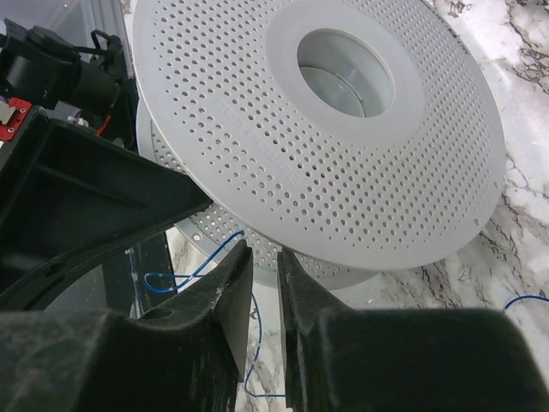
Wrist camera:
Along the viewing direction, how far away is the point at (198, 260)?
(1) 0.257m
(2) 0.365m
2
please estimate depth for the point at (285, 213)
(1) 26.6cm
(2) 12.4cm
2
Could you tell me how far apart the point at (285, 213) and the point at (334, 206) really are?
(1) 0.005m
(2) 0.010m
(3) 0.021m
3
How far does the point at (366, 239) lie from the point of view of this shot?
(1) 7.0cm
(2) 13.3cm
2
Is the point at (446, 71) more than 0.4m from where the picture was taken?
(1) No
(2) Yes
1
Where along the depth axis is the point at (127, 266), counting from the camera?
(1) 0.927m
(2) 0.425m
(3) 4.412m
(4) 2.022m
2
